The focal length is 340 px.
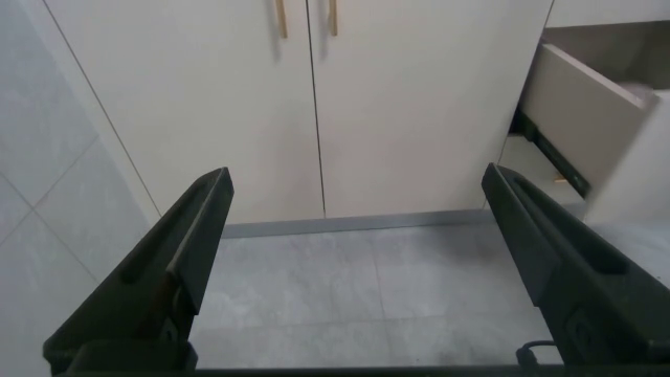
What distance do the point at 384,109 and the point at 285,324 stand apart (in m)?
0.54

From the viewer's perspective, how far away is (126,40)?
1.839 ft

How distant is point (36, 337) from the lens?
0.50m

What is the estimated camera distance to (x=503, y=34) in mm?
593

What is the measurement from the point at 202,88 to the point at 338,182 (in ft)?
1.18

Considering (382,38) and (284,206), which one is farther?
(284,206)

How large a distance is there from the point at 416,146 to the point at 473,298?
0.41 m

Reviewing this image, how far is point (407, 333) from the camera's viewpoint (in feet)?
2.55

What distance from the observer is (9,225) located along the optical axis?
47.2 cm

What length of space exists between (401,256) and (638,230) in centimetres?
68.8

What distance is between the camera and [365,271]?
0.91 meters

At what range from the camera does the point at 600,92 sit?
498 millimetres

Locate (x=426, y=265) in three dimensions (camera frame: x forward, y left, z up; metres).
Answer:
(0.913, -0.252, -0.197)

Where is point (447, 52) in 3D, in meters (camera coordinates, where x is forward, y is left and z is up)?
(0.611, -0.207, 0.254)

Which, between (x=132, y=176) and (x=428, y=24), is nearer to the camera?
(x=428, y=24)

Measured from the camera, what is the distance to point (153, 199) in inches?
31.55

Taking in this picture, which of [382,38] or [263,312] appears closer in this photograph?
[382,38]
